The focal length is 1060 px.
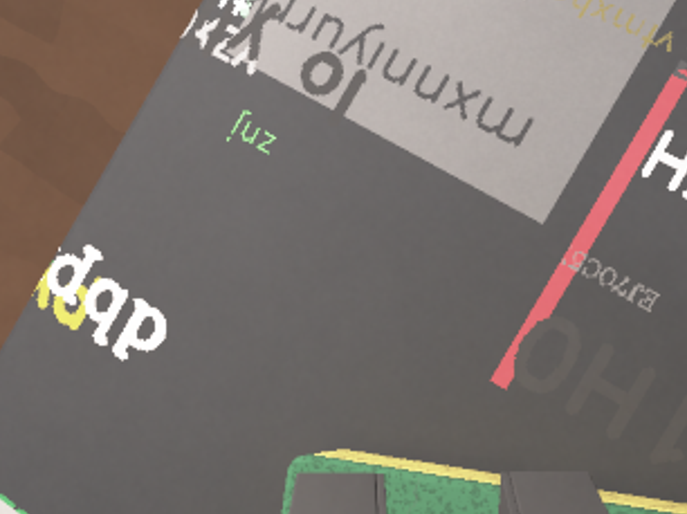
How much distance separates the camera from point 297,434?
0.191m

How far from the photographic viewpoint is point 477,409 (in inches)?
7.23

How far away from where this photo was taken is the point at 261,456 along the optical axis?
0.192 metres

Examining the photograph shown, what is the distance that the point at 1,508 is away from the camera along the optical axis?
20.4 centimetres

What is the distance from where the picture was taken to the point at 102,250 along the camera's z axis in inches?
8.11

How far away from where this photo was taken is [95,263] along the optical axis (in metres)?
0.206

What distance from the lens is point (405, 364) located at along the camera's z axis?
188 mm
